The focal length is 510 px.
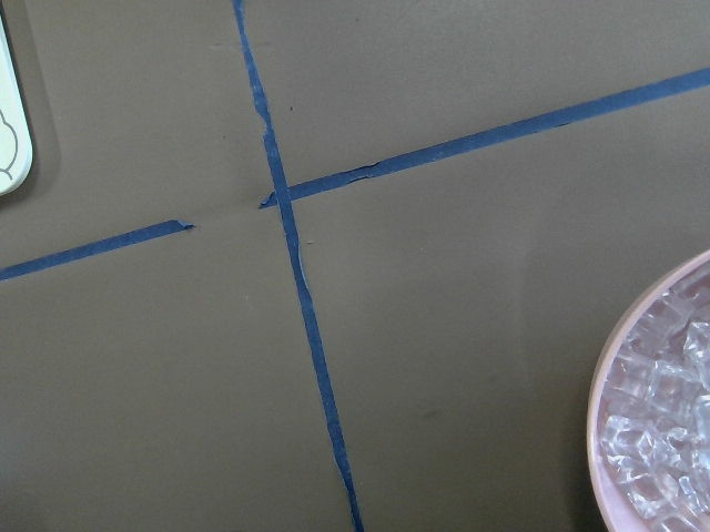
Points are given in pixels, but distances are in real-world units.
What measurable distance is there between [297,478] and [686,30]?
0.386m

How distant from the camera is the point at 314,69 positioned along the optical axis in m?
0.357

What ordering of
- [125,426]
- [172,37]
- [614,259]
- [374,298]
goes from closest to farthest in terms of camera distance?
[614,259], [374,298], [172,37], [125,426]

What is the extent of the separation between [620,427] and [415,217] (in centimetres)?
17.2

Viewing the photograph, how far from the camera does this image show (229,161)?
14.77 inches

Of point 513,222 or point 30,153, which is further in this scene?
point 30,153

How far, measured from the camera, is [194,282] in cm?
38.7

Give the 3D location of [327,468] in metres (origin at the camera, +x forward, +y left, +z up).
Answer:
(0.369, 0.021, -0.147)

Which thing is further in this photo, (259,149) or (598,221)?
(259,149)

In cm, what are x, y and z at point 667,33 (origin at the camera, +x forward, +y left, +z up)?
(30.4, -18.5, 13.8)

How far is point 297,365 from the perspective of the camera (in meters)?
0.370

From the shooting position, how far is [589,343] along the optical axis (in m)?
0.323

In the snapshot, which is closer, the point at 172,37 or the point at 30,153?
the point at 172,37

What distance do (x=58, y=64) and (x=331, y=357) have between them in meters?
0.317

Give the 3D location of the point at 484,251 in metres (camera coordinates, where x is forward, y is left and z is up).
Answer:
(0.335, -0.084, 0.009)

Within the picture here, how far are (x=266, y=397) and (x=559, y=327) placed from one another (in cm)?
21.0

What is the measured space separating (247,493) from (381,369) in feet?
0.469

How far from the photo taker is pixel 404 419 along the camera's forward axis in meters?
0.354

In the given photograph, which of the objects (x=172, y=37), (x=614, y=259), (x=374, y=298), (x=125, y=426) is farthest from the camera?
(x=125, y=426)

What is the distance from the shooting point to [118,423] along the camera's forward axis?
409mm

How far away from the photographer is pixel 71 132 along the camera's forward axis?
1.332ft

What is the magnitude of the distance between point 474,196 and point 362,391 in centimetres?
15.4

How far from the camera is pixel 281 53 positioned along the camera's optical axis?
1.187 feet
